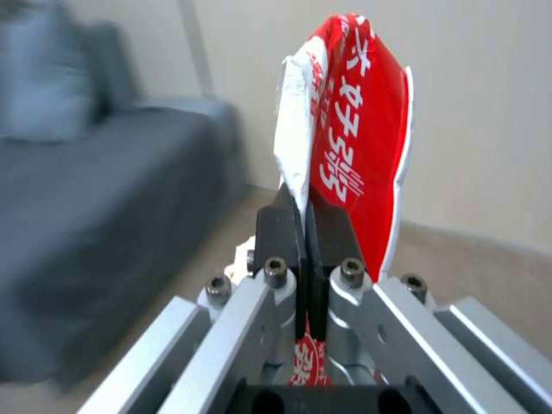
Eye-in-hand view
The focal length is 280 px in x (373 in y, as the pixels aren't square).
dist the spot at (54, 27) to the spot at (38, 337), in inches? Just the number. -> 34.1
what is distance of the spot at (38, 337) to the camera
Report lengths in inches. Just the number. -> 21.4
How far into the scene is the spot at (54, 27), counting from the camera, in inches? Just the number. -> 38.8
How far do you reckon the spot at (84, 30) is from the spot at (84, 252), in inches? Just the number. -> 31.8
